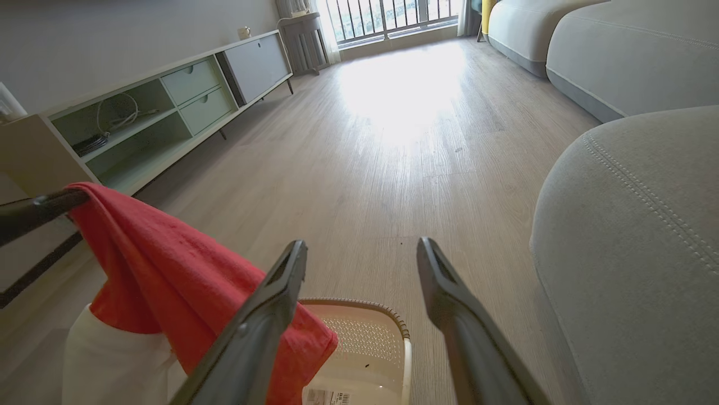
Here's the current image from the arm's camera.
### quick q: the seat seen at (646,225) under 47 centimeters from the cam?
Yes

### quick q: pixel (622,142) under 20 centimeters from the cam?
No

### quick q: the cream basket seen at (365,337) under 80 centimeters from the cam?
Yes

